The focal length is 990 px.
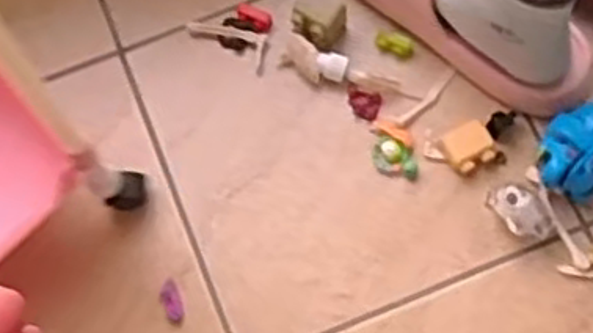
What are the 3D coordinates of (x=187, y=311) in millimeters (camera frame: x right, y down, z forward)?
(-88, 117, 804)

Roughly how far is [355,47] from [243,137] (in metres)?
0.127

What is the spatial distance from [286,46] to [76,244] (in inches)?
9.77

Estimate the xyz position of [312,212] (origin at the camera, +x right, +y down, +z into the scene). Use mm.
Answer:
(14, 39, 832)

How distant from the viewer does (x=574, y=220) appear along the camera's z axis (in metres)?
0.813

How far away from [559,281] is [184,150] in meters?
0.332

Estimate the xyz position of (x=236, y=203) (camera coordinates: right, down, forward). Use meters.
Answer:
(-0.051, 0.031, 0.837)

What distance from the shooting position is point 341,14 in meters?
0.846

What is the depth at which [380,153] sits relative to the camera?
839 mm

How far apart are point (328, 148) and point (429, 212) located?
0.102 meters

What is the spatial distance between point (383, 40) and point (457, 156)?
0.124 m

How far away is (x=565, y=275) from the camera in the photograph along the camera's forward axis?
31.37 inches

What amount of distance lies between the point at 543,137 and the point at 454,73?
9.6 centimetres

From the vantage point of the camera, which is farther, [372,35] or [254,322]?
[372,35]

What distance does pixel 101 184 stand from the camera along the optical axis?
0.796m

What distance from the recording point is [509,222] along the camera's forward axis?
797 millimetres

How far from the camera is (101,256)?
0.823 meters

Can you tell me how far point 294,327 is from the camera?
80.3 centimetres

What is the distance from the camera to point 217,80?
0.881 metres
